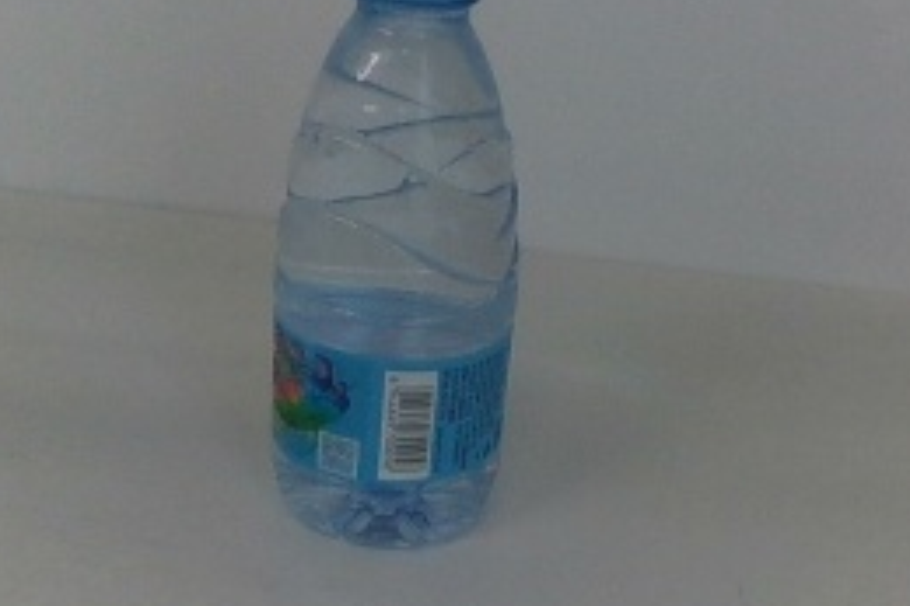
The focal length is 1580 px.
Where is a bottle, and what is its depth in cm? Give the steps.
Location: (397, 229)
Endpoints: (278, 231), (512, 231)
Span in the image = 512 − 278 = 234 px
Physical span ≈ 6.4 cm
Depth = focal length × physical span ÷ span in the image = 1580 × 6.4 ÷ 234 = 43.2 cm
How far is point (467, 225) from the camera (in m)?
0.42
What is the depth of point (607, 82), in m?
0.62
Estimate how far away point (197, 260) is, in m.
0.62
